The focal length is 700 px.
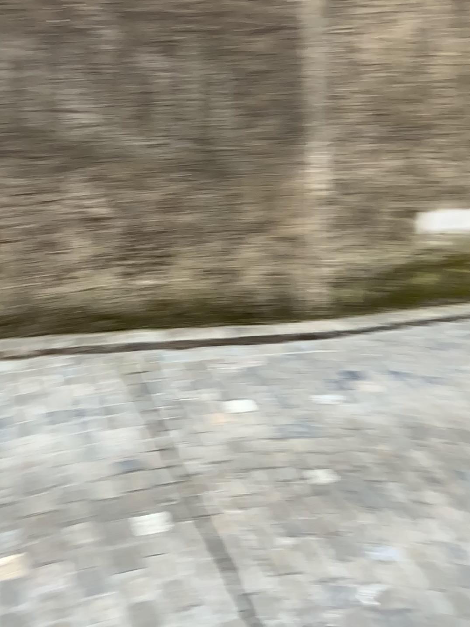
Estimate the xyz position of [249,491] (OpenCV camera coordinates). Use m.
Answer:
(0.05, 0.57, 2.28)

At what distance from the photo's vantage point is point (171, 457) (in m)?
2.45

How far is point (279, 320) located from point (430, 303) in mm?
914

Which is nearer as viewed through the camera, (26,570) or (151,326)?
(26,570)

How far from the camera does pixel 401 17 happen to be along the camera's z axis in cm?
342

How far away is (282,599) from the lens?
6.06 ft

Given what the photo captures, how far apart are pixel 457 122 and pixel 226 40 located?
1350 mm

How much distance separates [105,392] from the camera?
287 cm

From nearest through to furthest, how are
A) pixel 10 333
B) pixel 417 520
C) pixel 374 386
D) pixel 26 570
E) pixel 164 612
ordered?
pixel 164 612 → pixel 26 570 → pixel 417 520 → pixel 374 386 → pixel 10 333

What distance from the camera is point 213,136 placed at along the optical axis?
327cm

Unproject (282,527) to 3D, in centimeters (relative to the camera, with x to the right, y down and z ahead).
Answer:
(14, 64, 212)

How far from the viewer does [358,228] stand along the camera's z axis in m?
3.61

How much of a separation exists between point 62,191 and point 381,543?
6.74 ft

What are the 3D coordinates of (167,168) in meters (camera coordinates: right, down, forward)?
(-0.32, -0.68, 3.26)

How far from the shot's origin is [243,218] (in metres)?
3.41

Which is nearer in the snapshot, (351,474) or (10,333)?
(351,474)

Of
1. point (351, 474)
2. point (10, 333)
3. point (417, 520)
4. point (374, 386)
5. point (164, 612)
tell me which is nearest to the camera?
point (164, 612)

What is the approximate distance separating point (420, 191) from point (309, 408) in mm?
1521

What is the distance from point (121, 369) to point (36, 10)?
159 centimetres

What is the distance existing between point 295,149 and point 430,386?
128 cm

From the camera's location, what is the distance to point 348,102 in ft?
11.2

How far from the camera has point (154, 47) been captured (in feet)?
10.2

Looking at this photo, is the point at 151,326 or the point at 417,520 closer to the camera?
the point at 417,520
